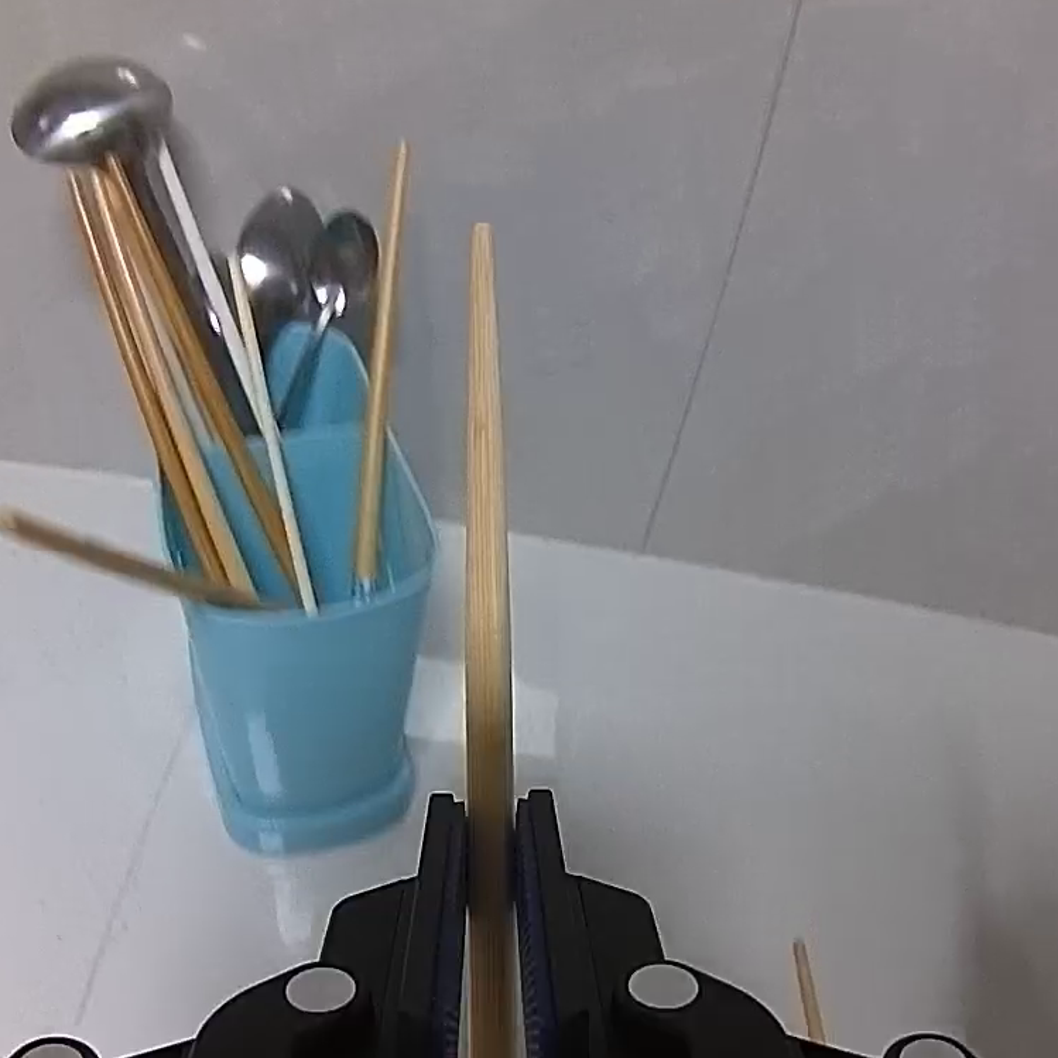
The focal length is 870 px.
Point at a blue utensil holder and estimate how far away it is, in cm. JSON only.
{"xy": [298, 702], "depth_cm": 25.8}
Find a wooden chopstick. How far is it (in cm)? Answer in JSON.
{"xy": [134, 230], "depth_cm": 25.5}
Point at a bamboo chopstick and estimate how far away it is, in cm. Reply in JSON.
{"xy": [488, 695], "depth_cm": 13.9}
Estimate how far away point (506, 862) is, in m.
0.125
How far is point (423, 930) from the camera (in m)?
0.090
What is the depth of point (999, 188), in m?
0.289
